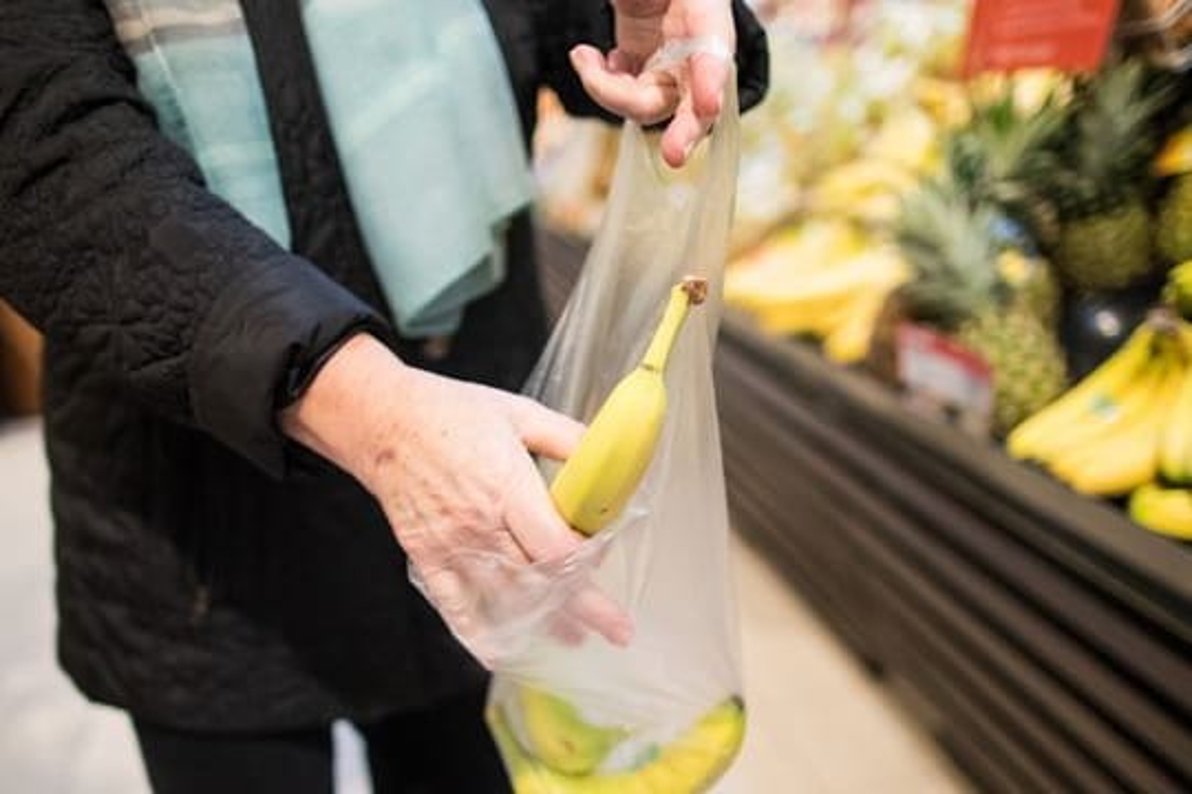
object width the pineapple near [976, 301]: 10cm
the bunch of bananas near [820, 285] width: 17cm
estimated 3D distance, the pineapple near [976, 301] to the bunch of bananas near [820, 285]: 39cm
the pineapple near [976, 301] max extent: 25cm
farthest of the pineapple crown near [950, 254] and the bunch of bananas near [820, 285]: The bunch of bananas
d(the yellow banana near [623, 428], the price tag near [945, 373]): 73cm
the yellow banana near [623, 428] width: 4cm
